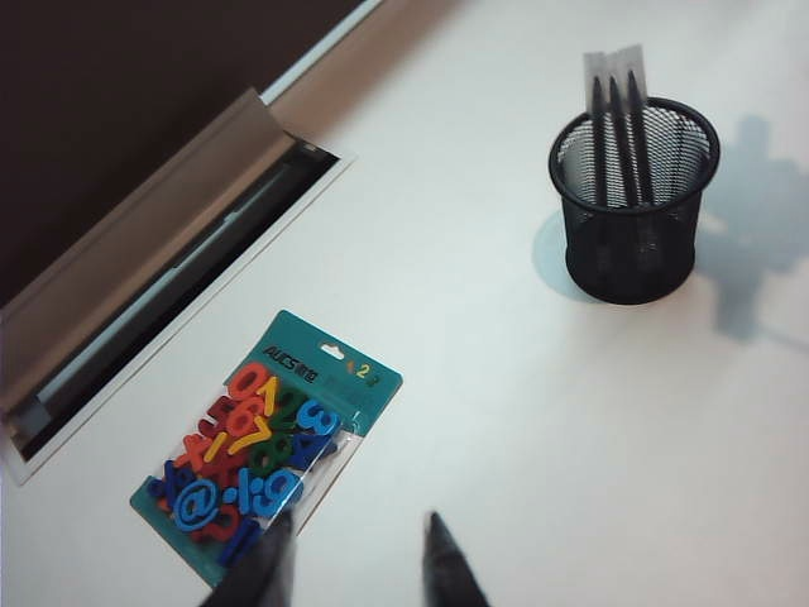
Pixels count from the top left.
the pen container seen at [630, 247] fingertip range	286 millimetres
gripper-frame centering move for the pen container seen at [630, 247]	132 millimetres to the right, then 54 millimetres down
